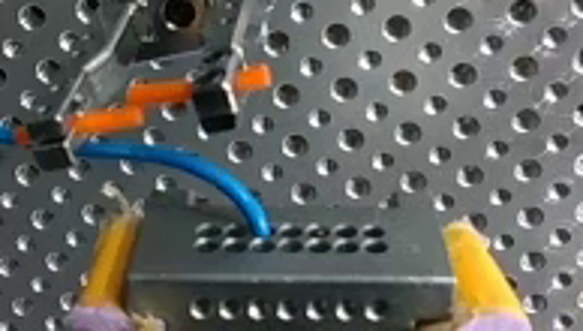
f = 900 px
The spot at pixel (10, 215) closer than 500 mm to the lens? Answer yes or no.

Yes

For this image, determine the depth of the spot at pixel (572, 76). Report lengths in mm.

I'd say 300 mm.

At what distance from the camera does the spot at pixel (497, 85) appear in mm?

Estimated at 303 mm.

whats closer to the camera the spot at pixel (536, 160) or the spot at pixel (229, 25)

The spot at pixel (229, 25), I think.

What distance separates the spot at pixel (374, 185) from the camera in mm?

Its depth is about 327 mm.

